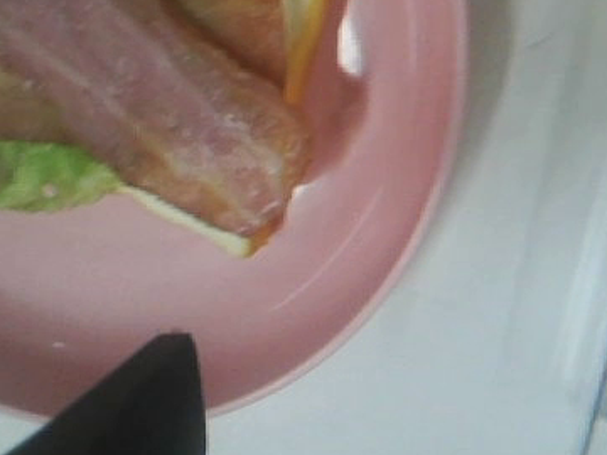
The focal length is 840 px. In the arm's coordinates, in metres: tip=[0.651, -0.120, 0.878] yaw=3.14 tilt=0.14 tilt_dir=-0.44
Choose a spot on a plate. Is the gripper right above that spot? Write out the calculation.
Plate: pixel (16, 304)
Spot straight below the gripper: (478, 132)
Gap right in the picture ≈ -0.142 m
Gap up in the picture ≈ -0.056 m
Picture right, in the arm's axes = (cos(yaw), sin(yaw)) = (cos(3.14), sin(3.14)) = (-1.000, 0.002)
Picture up, in the arm's axes = (-sin(yaw), cos(yaw)) = (-0.002, -1.000)
Move = gap right * picture right + gap up * picture up = -0.142 * (-1.000, 0.002) + (-0.056) * (-0.002, -1.000) = (0.142, 0.056) m
Target = tip + move = (0.651, -0.120) + (0.142, 0.056) = (0.793, -0.064) m
Distance to move = sqrt(0.142^2 + 0.056^2) = 0.153 m
Lined up (within 0.02 m)? 0.153 >= 0.02, so no
